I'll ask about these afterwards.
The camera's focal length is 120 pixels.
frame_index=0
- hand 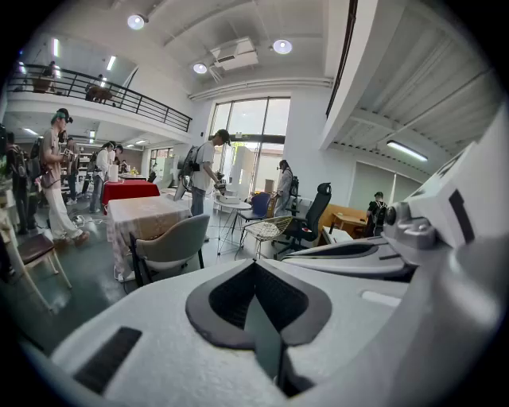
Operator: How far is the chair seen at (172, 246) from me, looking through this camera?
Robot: 0.51 metres
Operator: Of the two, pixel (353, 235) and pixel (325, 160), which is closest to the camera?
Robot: pixel (353, 235)
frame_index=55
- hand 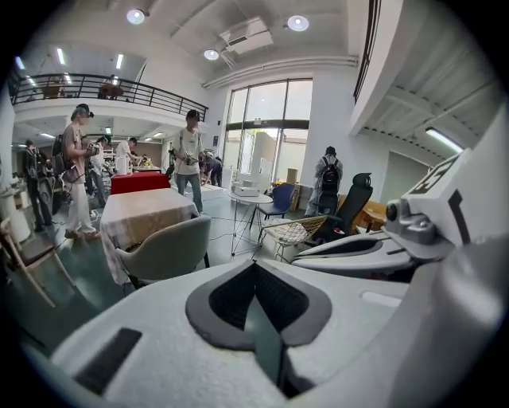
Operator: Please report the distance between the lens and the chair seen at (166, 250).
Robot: 0.32 metres
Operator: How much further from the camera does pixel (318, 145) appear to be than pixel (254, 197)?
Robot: 1.79 metres
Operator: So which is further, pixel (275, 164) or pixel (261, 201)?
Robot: pixel (275, 164)
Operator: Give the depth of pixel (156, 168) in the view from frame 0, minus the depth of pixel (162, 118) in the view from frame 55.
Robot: 1.54 metres
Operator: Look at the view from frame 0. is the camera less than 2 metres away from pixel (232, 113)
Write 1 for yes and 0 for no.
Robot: 0
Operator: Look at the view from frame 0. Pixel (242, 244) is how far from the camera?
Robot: 1.86 metres
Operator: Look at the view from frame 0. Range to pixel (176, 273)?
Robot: 1.02 metres
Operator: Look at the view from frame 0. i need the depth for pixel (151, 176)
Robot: 4.31 metres
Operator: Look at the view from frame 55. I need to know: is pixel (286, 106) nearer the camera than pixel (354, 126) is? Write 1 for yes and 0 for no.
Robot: 0
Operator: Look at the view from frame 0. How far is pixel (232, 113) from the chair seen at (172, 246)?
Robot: 5.91 metres
